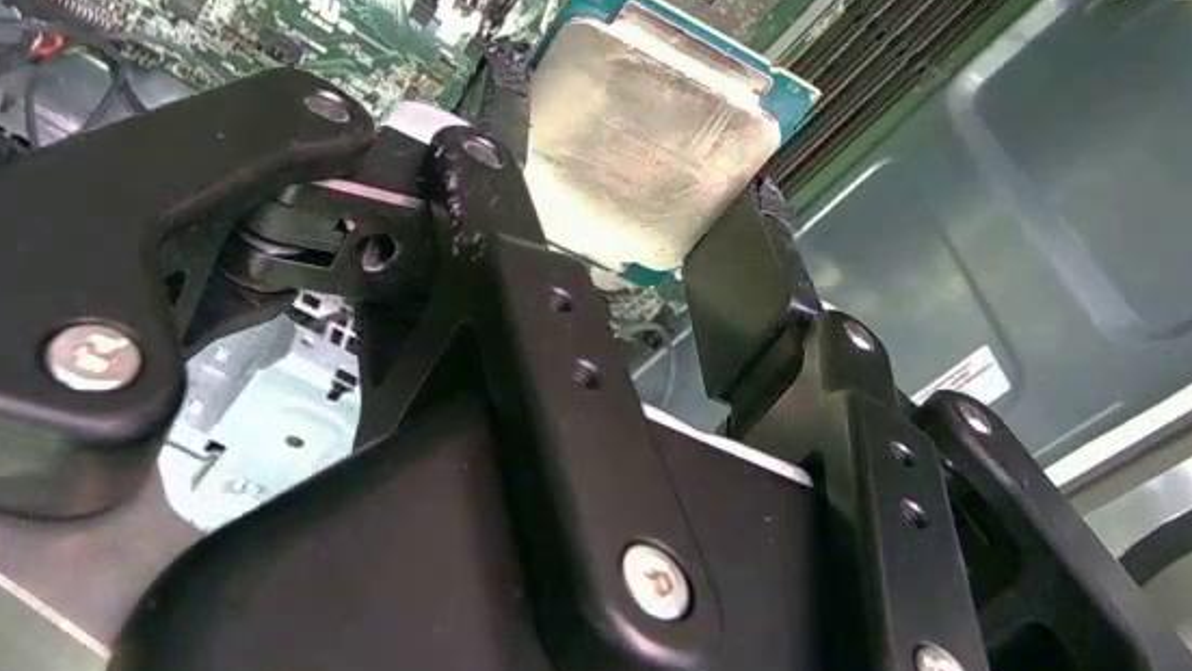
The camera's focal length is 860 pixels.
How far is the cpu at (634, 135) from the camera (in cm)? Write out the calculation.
Physical span ≈ 4.1 cm
Opposite edges: (528, 76), (736, 192)
Apparent span = √((736 - 528)² + (192 - 76)²) = 238 px
Distance = focal length × physical span / apparent span = 860 × 4.1 / 238 = 14.8 cm
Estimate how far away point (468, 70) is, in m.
0.29
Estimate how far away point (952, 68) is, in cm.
29.1
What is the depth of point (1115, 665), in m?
0.09
